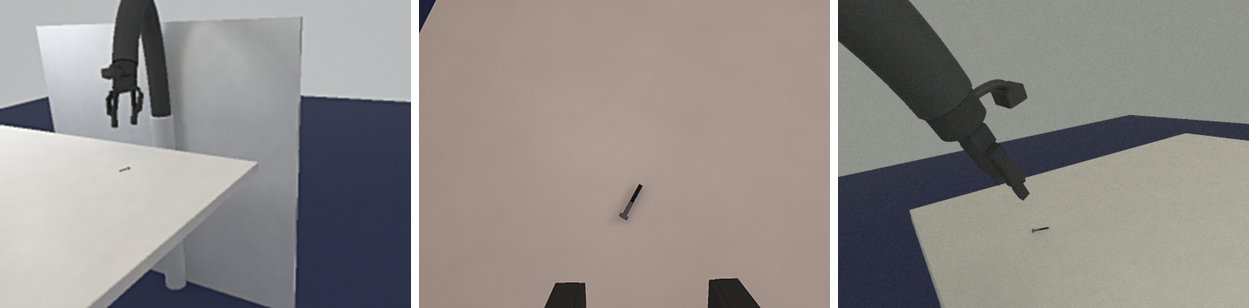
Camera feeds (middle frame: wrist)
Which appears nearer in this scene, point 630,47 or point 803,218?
point 803,218

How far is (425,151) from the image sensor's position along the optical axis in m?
0.29

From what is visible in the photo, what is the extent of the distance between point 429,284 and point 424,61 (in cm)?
25.0

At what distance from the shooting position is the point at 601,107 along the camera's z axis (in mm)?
278

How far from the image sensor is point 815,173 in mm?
225

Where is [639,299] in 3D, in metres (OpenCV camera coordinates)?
(0.011, 0.109, 0.215)

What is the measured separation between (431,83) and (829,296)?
16.45 inches

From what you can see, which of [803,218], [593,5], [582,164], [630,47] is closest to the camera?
[803,218]

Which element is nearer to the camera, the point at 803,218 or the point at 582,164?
the point at 803,218

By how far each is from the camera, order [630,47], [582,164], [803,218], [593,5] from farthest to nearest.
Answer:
1. [593,5]
2. [630,47]
3. [582,164]
4. [803,218]

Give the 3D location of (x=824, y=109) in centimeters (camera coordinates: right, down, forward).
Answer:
(16.7, -3.7, 24.1)

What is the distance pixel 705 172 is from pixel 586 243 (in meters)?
0.11

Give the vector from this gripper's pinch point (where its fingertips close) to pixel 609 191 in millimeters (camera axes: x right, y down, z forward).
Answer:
(-22, -26, 130)

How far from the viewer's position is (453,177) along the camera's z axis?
0.28 meters

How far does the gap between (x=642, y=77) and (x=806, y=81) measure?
146 millimetres

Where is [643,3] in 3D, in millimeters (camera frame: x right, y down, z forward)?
(21, -164, 314)

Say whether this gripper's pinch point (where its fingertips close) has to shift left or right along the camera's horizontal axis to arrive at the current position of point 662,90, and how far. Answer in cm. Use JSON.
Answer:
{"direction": "right", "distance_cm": 2.7}

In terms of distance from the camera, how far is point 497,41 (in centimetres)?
33.1

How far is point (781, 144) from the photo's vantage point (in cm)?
23.7

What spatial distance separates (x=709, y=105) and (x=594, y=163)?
116 mm

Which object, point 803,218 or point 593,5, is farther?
point 593,5

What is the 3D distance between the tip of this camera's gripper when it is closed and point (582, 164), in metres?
0.16

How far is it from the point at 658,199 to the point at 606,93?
116mm

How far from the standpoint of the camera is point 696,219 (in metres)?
0.23

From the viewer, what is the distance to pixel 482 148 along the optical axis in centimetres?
28.5

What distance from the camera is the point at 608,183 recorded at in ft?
0.82
